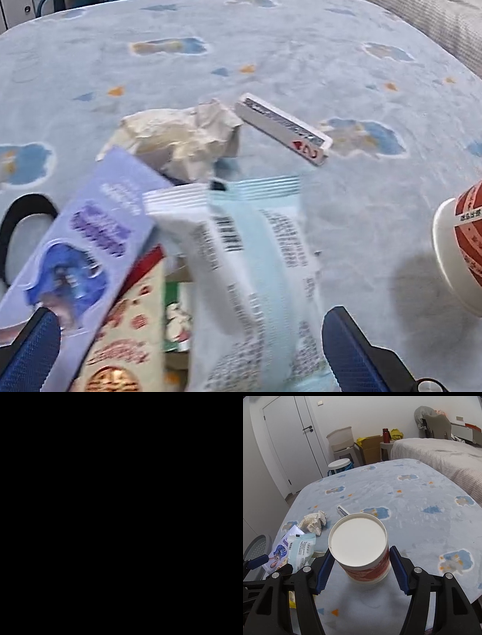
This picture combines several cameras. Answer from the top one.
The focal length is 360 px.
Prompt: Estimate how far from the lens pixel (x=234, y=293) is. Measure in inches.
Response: about 5.0 in

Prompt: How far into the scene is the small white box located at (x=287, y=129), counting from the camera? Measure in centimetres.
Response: about 27.7 cm

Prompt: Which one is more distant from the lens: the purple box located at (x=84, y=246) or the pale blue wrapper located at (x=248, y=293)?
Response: the purple box

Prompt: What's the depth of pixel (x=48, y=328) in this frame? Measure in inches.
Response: about 3.7 in

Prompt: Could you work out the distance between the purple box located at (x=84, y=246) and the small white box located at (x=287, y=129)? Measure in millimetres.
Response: about 179 mm

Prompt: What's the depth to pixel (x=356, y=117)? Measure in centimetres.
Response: about 32.4 cm

